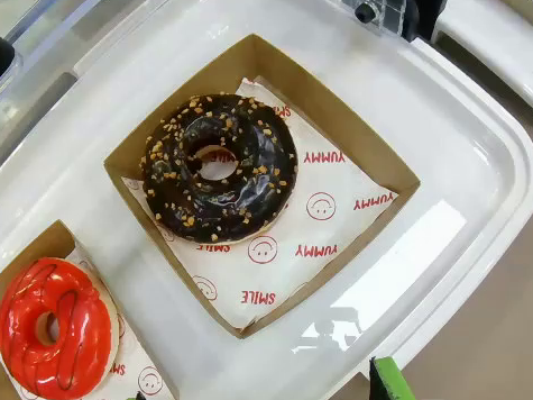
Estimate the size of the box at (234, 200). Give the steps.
Physical size ≈ 13.7 cm
Endpoints: (168, 260), (344, 103)
Apparent size = √((344 − 168)² + (260 − 103)²) = 236 px
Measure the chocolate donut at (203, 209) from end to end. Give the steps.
Physical size ≈ 8.9 cm
Endpoints: (141, 168), (296, 168)
Apparent size = 296 − 141 = 155 px
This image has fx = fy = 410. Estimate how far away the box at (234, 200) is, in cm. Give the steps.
Distance from the camera = focal length × physical size ÷ apparent size = 410 × 13.7 ÷ 236 = 23.8 cm
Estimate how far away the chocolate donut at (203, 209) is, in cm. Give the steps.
Distance from the camera = focal length × physical size ÷ apparent size = 410 × 8.9 ÷ 155 = 23.5 cm
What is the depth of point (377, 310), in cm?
22.0
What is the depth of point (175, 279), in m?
0.252
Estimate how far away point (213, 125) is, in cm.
22.4
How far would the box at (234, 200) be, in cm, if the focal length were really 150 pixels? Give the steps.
Distance from the camera = focal length × physical size ÷ apparent size = 150 × 13.7 ÷ 236 = 8.7 cm
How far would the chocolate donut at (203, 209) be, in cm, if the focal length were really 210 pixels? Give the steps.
Distance from the camera = focal length × physical size ÷ apparent size = 210 × 8.9 ÷ 155 = 12.1 cm
